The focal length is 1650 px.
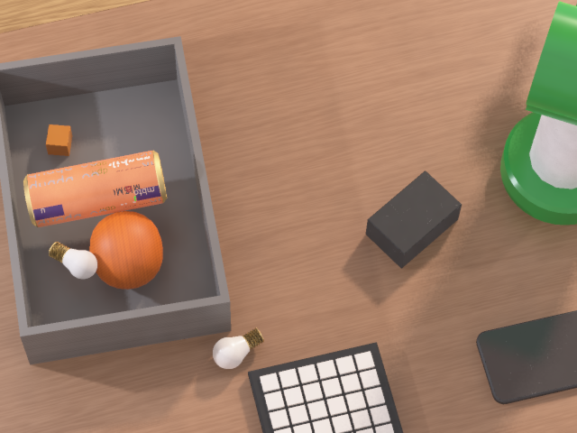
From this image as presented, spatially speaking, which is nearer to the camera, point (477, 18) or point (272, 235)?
point (272, 235)

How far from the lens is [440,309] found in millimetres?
1653

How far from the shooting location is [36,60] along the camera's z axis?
5.522 ft

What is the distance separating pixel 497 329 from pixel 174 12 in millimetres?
498

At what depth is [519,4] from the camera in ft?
5.944

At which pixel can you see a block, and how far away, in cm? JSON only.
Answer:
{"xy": [59, 140], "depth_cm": 170.0}

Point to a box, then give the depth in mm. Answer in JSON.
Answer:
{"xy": [413, 219], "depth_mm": 1655}

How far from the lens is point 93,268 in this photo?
1.592 meters

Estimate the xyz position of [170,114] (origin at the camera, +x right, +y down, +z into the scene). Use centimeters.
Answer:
(-12.4, -10.8, 174.1)

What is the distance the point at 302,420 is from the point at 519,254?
289mm

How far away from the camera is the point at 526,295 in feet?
5.452

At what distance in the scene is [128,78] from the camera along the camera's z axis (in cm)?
174.0

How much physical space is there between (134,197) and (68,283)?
4.73 inches

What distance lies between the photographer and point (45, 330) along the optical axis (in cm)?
155.6

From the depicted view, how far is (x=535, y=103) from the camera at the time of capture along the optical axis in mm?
1444

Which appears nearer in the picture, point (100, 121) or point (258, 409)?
point (258, 409)

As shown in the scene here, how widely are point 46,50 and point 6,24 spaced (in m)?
0.850

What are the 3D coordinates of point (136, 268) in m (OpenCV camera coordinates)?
(-0.147, 0.050, 1.599)
